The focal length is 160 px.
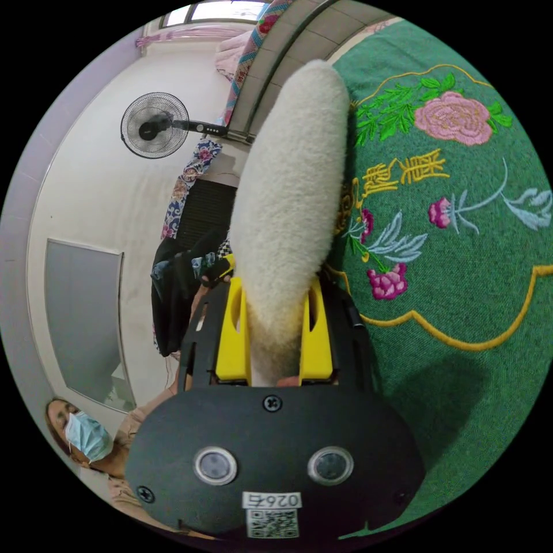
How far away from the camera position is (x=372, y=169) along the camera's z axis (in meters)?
0.108

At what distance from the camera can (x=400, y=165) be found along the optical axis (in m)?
0.082

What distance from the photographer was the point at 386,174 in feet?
0.312

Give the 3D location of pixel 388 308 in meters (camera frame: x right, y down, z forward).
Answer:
(0.073, 0.019, 0.091)

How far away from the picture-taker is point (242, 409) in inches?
1.68

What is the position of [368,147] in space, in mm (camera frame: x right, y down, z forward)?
(86, -125, 108)

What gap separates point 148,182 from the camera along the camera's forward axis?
98.2 centimetres

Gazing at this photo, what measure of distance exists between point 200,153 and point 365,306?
1.590 metres

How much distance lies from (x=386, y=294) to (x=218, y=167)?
1555 millimetres

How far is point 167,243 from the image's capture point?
64.6 cm

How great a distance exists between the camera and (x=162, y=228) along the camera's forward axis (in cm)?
112.8

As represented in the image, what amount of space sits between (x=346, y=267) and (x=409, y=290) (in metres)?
0.063

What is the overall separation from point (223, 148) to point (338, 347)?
66.77 inches

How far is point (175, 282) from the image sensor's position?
62.8 cm

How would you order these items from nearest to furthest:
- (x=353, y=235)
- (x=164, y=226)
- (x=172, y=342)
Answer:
1. (x=353, y=235)
2. (x=172, y=342)
3. (x=164, y=226)

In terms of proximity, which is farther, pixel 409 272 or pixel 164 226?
pixel 164 226

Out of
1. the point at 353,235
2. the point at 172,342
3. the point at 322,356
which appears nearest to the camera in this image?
the point at 322,356

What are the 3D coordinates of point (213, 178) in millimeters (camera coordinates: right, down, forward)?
(-524, -830, 1126)

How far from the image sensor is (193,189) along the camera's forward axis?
41.82 inches

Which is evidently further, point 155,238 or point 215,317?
point 155,238

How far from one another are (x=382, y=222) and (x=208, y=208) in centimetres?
131.5

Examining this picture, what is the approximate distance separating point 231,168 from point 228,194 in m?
0.298
